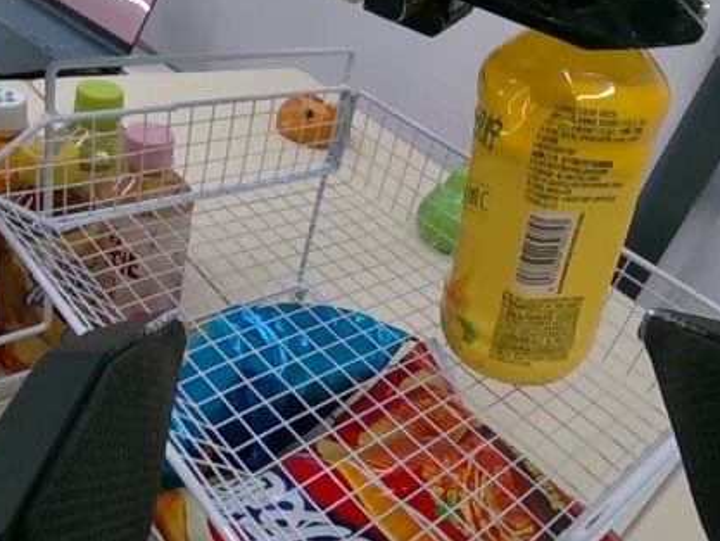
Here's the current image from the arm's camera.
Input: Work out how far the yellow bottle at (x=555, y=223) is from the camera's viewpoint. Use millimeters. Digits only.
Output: 212
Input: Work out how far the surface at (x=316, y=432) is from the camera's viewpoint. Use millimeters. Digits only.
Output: 343
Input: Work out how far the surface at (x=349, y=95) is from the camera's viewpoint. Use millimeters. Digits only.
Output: 385
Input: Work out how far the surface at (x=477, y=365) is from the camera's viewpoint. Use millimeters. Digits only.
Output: 256
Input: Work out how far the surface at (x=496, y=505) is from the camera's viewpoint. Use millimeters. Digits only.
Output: 295
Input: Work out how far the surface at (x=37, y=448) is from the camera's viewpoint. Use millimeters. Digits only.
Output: 62
